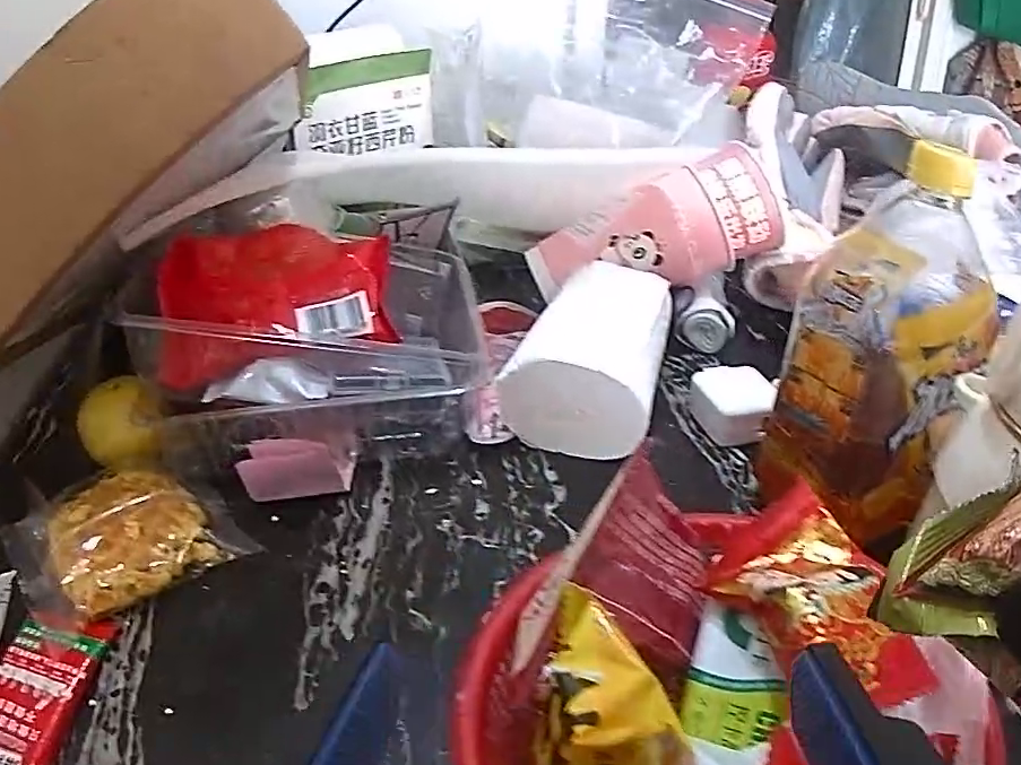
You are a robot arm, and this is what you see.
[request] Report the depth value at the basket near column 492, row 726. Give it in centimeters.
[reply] 19.5 cm
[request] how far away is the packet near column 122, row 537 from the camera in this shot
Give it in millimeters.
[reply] 271 mm
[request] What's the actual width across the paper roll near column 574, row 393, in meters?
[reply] 0.075 m
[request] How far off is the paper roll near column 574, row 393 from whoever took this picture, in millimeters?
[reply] 356 mm
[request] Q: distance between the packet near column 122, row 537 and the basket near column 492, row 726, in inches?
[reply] 8.2 in
